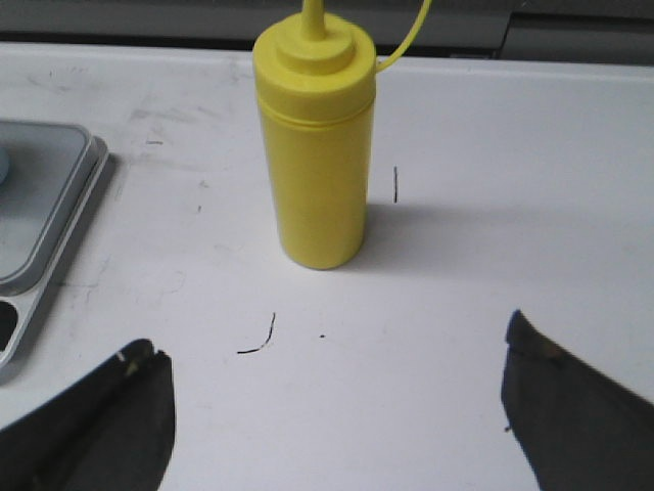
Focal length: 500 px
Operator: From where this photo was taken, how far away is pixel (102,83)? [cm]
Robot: The camera is 47.9 centimeters from pixel (102,83).
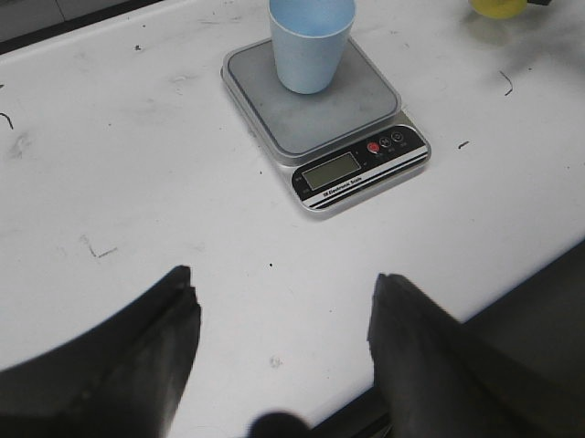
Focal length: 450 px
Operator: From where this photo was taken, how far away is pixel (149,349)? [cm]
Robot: The camera is 8.5 centimeters from pixel (149,349).
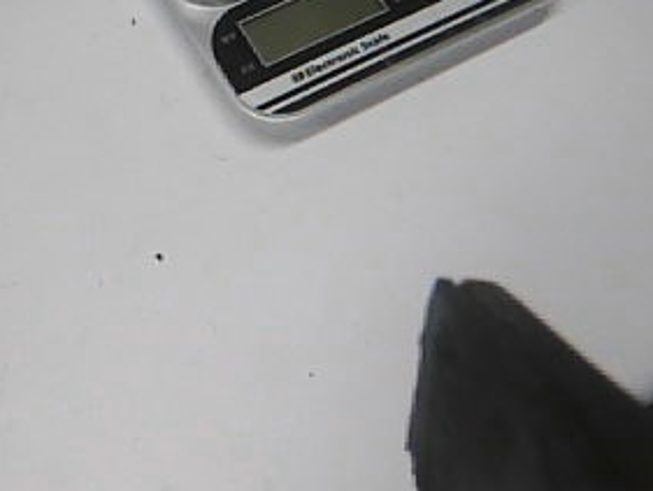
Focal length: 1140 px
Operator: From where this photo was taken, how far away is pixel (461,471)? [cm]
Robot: The camera is 11.4 centimeters from pixel (461,471).
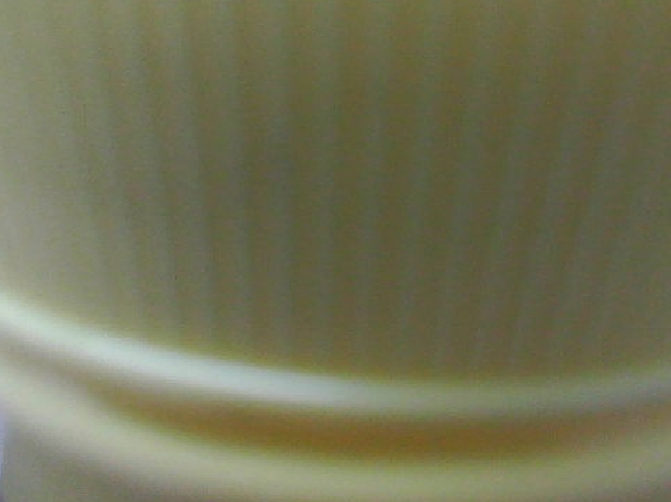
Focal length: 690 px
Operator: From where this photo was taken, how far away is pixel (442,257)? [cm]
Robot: The camera is 14.8 centimeters from pixel (442,257).
